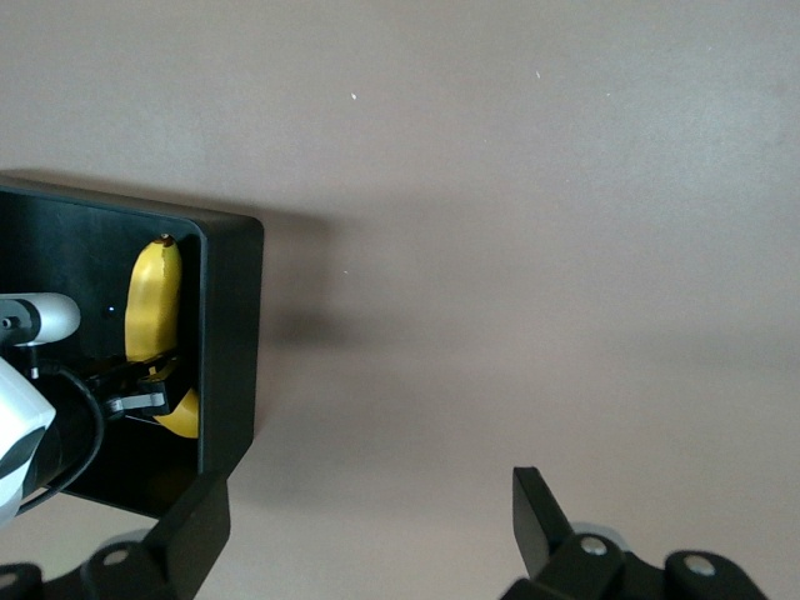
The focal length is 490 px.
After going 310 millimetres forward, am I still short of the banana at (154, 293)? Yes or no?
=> no
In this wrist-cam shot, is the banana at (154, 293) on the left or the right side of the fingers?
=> left
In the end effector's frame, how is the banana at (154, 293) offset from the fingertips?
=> 184 millimetres left, 41 millimetres up and 226 millimetres forward
